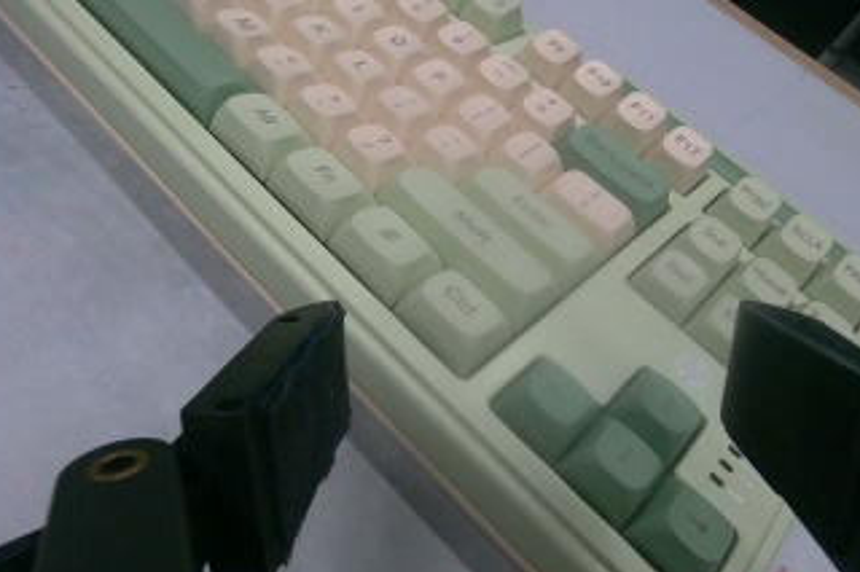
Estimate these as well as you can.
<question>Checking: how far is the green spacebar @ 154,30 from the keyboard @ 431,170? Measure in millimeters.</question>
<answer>~82 millimeters</answer>
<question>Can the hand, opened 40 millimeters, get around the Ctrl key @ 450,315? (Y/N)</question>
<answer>Y</answer>
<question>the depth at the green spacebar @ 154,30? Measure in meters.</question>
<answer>~0.154 meters</answer>
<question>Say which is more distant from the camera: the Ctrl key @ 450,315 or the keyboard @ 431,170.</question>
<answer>the keyboard</answer>
